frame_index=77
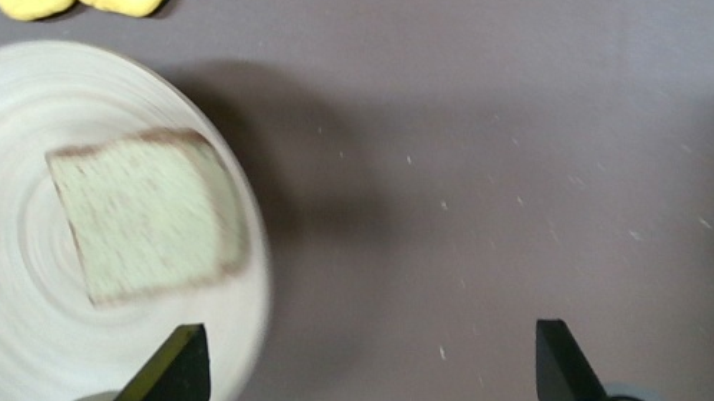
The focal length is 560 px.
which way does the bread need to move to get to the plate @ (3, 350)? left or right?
left
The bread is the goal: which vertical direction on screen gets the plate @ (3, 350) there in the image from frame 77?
up
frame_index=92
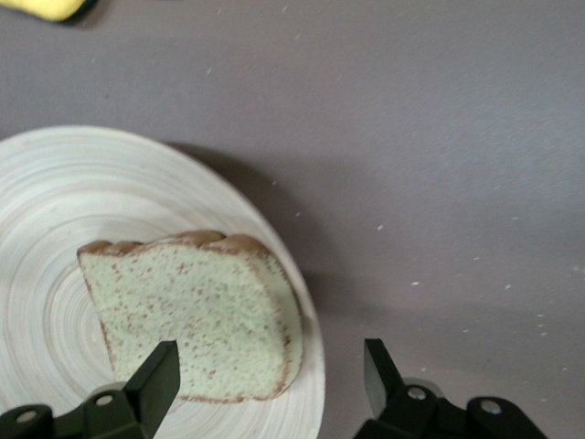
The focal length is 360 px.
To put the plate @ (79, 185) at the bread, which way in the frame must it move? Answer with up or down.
down
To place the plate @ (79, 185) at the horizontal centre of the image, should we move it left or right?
right
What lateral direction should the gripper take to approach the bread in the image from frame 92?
left
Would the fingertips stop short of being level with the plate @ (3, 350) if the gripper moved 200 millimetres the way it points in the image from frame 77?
yes
